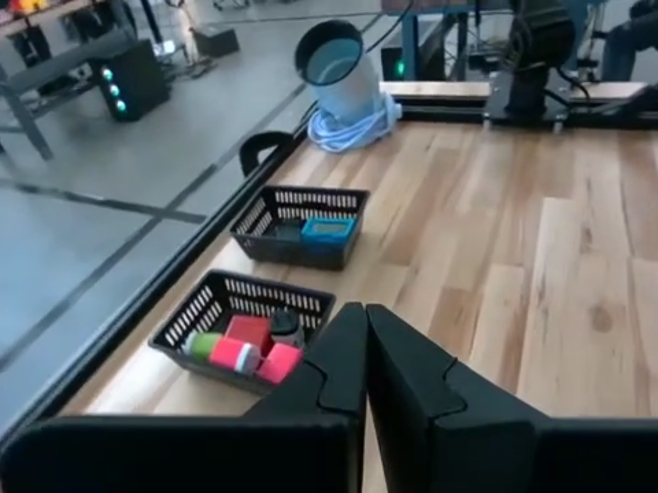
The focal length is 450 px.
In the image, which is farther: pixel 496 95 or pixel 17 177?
pixel 17 177

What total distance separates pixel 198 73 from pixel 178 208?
2.33m

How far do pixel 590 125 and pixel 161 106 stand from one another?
361.5 cm

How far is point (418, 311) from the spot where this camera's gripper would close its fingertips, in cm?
38.2

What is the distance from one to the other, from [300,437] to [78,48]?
390.1 centimetres

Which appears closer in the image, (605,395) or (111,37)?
(605,395)

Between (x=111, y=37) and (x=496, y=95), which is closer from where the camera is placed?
(x=496, y=95)

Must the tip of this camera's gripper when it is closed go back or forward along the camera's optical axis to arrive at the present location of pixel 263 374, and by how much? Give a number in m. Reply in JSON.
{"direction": "forward", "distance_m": 0.292}

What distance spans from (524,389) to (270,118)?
9.864 feet

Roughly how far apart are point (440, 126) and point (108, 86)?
10.735 ft

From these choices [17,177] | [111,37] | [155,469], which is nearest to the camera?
[155,469]

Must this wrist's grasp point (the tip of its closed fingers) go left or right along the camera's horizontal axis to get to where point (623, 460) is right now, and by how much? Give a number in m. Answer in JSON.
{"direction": "right", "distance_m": 0.016}

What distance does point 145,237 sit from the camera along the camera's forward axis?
88.26 inches

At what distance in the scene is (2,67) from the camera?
110.88 inches

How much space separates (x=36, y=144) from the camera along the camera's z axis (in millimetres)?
3154

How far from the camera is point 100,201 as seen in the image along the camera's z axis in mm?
2596

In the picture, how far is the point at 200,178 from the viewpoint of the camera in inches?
103.55

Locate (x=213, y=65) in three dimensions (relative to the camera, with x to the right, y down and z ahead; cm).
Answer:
(-113.5, -177.5, 430.9)

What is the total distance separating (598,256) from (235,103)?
3364mm

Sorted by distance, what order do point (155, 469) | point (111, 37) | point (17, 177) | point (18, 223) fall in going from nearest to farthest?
point (155, 469) → point (18, 223) → point (17, 177) → point (111, 37)

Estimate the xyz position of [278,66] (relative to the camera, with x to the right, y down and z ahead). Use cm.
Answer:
(-45.4, -162.5, 399.6)

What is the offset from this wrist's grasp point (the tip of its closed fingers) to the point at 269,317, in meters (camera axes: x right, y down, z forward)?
(-0.069, 0.053, 0.349)

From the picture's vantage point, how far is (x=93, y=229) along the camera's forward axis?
237.2 centimetres

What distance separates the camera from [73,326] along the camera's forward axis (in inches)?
71.58

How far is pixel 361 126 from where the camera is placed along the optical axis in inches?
29.74

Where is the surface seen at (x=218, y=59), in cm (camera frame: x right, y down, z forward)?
(-109.7, -185.5, 437.2)

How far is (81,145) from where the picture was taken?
3283 millimetres
